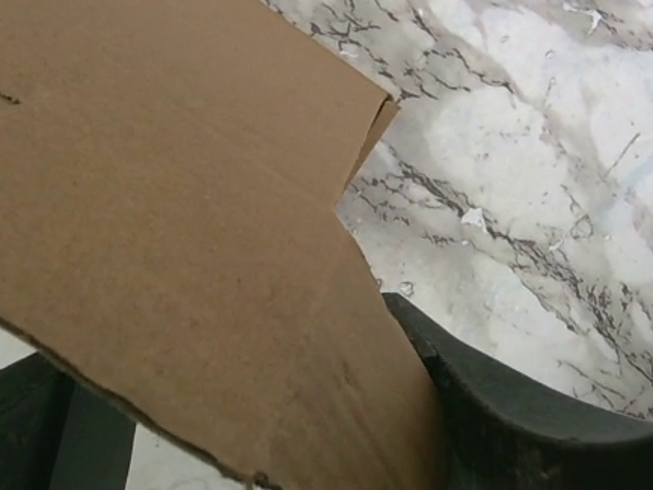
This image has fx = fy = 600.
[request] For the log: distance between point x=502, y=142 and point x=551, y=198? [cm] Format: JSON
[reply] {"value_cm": 2.9}
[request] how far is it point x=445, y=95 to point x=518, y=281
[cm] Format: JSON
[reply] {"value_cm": 7.6}
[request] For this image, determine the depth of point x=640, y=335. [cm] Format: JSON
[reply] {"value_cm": 24.0}
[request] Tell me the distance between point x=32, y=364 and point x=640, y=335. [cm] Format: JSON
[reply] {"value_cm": 22.4}
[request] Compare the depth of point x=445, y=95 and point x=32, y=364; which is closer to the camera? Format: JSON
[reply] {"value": "point x=32, y=364"}
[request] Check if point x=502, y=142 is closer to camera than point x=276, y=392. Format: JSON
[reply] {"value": false}
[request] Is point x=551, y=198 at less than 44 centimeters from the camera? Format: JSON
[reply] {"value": true}
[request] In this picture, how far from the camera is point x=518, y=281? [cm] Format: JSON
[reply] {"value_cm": 23.3}
